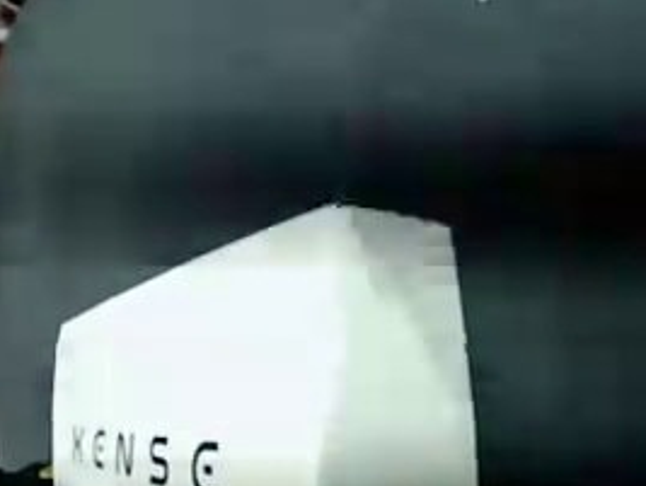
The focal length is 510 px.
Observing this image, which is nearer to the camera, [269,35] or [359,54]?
[359,54]

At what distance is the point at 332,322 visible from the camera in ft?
0.309

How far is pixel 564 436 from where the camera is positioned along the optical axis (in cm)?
11.1

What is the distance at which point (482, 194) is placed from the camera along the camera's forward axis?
0.134m

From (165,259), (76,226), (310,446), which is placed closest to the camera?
(310,446)

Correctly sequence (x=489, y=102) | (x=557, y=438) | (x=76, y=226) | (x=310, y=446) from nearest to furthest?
(x=310, y=446)
(x=557, y=438)
(x=489, y=102)
(x=76, y=226)

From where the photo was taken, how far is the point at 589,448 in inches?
4.16

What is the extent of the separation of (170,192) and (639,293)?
0.681 feet

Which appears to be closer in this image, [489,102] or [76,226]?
[489,102]

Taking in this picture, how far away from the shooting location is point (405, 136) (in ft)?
0.502

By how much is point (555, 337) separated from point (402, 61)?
95mm

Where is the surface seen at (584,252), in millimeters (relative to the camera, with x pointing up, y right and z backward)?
(1, 64, -114)

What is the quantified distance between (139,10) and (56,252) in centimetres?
19.6

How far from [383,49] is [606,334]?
4.36 inches

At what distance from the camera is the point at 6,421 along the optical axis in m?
0.519

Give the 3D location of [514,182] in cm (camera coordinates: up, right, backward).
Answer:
(1.8, 5.0, -12.8)

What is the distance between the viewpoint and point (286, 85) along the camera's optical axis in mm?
191

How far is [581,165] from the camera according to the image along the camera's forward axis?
116mm

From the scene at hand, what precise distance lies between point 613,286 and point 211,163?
0.169m

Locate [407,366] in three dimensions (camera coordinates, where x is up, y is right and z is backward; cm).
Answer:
(-2.5, 1.8, -10.3)

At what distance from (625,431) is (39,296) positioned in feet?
1.434

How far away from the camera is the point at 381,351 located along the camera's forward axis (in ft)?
0.324

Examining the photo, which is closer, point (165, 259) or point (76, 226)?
point (165, 259)
